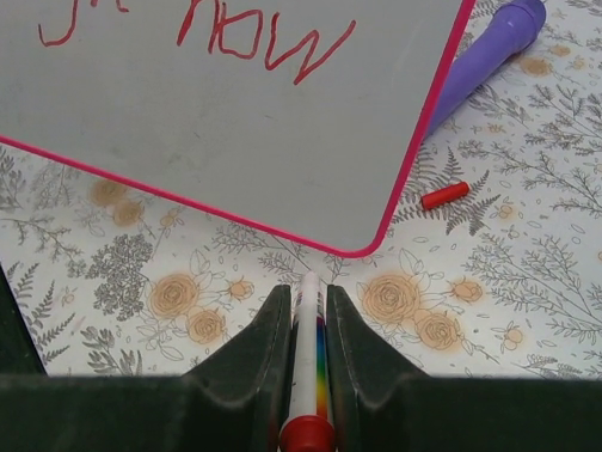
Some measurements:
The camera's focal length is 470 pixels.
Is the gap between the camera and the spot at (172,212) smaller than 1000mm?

yes

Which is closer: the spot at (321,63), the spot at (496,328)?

the spot at (321,63)

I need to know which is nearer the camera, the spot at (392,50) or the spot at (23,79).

the spot at (392,50)

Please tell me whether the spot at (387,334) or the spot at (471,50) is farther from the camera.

the spot at (471,50)

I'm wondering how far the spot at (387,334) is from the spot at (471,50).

around 288mm

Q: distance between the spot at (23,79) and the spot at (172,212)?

around 158mm

